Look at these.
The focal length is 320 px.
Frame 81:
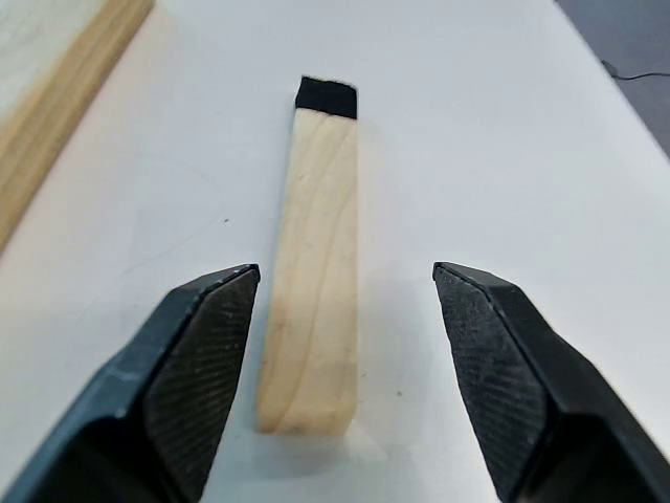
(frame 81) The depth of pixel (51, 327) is 9.3 centimetres.
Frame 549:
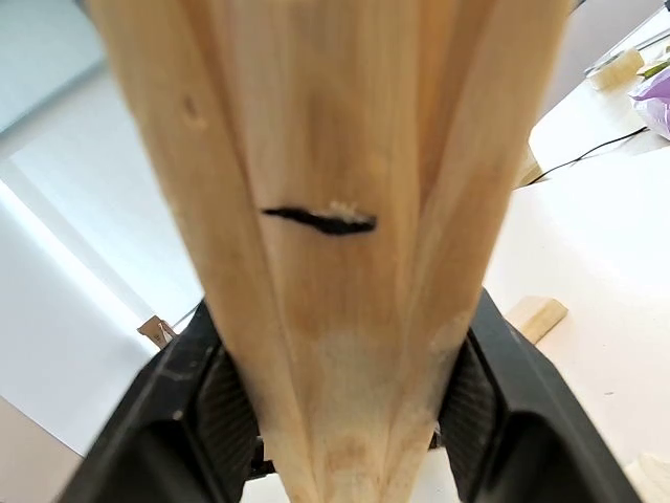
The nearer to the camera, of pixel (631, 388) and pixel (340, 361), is pixel (340, 361).
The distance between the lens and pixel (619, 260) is 29.6 centimetres.
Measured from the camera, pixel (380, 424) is 7.2 centimetres away.
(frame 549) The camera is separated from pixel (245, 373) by 6.3 centimetres.
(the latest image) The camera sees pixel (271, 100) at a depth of 4.0 centimetres.
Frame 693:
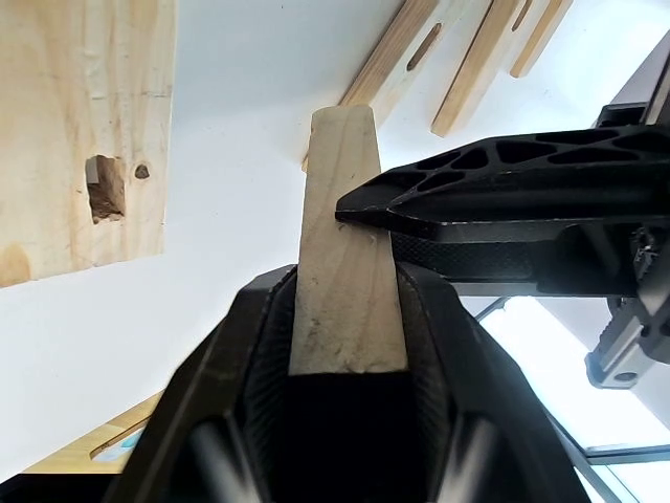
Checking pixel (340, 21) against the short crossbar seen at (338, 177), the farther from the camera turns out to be pixel (340, 21).
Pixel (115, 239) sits 16.7 centimetres from the camera.
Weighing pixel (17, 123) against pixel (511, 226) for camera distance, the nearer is pixel (511, 226).
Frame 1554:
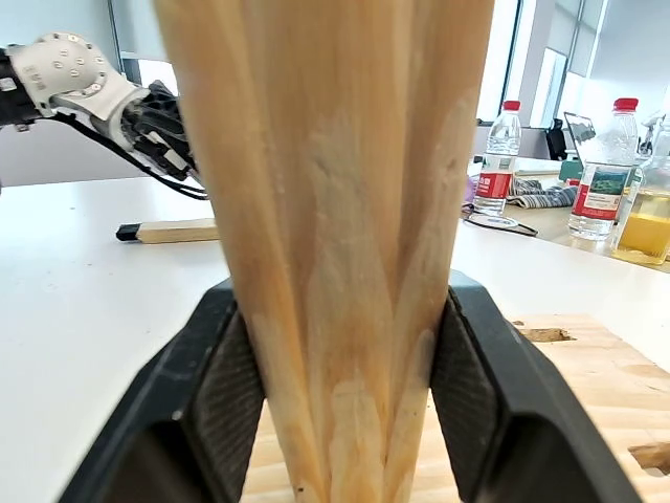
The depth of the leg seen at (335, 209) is 5.5 centimetres.
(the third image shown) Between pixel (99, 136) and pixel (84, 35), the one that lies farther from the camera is pixel (99, 136).
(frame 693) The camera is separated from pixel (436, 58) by 25.3 centimetres.
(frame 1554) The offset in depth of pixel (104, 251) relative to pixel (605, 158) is -13.2 centimetres.
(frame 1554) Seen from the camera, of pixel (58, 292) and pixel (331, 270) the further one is pixel (58, 292).
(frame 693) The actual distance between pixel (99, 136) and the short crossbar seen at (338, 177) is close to 9.8 centimetres.
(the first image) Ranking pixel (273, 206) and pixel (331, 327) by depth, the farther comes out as pixel (273, 206).
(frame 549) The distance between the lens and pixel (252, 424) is 7.1 centimetres.
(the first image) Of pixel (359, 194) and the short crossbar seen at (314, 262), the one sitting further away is pixel (359, 194).
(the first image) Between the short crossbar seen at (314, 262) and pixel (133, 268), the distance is 5.9 centimetres.
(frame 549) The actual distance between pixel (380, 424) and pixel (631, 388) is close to 21.8 centimetres.
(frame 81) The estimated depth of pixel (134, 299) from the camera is 10.1 centimetres.
